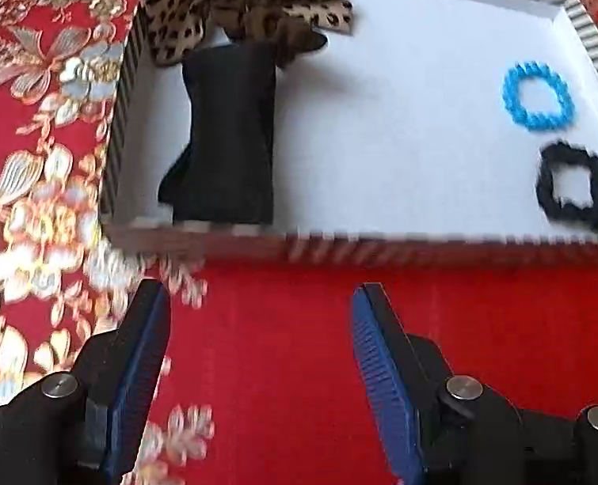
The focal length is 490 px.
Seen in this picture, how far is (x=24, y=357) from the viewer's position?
0.192 metres

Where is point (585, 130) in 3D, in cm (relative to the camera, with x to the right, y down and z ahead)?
(20.6, -7.2, 29.9)

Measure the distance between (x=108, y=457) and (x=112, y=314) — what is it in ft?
0.487

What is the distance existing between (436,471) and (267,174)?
16.5 centimetres

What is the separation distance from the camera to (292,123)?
26.3 centimetres

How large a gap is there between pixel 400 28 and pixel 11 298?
290mm

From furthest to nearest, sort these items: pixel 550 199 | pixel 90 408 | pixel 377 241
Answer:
pixel 550 199 > pixel 377 241 > pixel 90 408

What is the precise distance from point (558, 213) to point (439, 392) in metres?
0.214

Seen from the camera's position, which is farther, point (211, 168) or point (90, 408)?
point (211, 168)

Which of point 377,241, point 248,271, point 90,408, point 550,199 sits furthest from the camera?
point 550,199

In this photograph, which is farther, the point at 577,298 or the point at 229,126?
the point at 577,298

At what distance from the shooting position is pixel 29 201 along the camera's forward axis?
222mm

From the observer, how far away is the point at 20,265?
0.208 m

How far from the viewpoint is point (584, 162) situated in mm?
278

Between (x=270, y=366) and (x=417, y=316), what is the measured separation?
0.074 m

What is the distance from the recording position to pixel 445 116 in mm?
281

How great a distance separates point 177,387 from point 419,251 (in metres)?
0.121

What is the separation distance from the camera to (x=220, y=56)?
23.2 centimetres

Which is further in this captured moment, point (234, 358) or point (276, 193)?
point (276, 193)

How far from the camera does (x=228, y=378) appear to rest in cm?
20.5

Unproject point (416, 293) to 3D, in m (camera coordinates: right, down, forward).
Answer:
(0.057, 0.025, 0.234)

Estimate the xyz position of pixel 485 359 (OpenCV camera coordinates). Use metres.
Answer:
(0.092, 0.059, 0.225)

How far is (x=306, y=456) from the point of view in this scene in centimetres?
19.6
